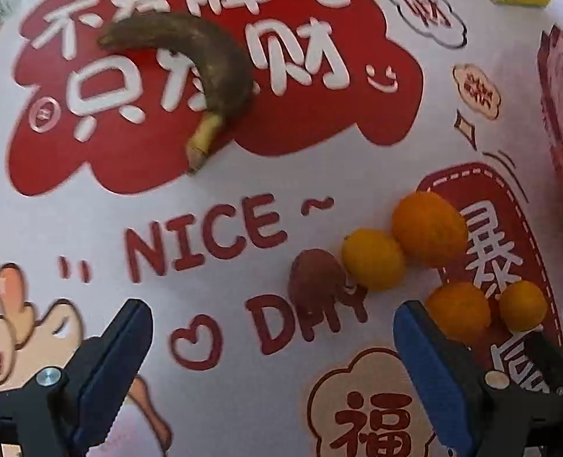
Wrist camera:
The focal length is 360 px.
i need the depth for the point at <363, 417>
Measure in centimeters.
The point at <363, 417> sits 17.9 centimeters from the camera.
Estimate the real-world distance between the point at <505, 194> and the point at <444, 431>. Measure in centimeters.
The distance from the point at <505, 194> to the point at <444, 431> is 21.5 centimeters.
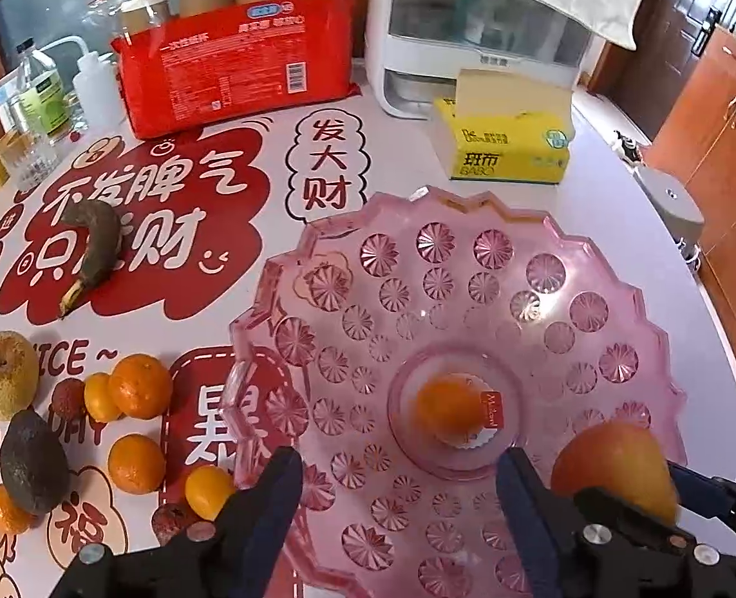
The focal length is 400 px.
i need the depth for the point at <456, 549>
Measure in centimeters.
The point at <456, 549> sits 17.6 centimeters from the camera.
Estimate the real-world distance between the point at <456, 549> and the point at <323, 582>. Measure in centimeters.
The distance from the point at <456, 549> to the point at <323, 582> is 8.0 centimeters.
